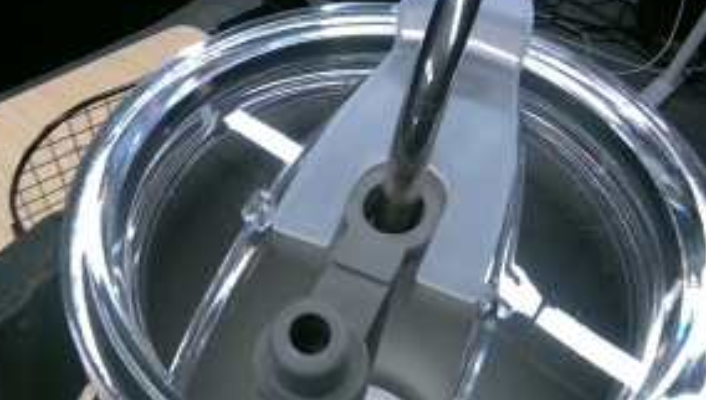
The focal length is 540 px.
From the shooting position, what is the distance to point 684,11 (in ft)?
5.761

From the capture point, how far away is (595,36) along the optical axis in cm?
188.9

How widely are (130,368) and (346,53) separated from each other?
7.7 cm

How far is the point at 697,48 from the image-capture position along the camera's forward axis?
1612mm

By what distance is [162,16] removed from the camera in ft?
4.848

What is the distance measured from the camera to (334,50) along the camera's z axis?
115 mm

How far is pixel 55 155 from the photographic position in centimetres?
48.3

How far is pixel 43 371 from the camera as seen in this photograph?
6.3 centimetres

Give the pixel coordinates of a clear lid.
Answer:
(401, 247)

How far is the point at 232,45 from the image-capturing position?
107mm

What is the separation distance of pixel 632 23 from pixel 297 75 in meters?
2.144

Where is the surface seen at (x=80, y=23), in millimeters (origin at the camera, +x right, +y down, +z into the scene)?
(-663, -430, 1270)

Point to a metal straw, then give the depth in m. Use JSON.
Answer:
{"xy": [443, 45], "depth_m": 0.066}

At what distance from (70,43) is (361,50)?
54.86 inches

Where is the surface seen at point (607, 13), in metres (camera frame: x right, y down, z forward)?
(0.918, -0.674, 1.962)
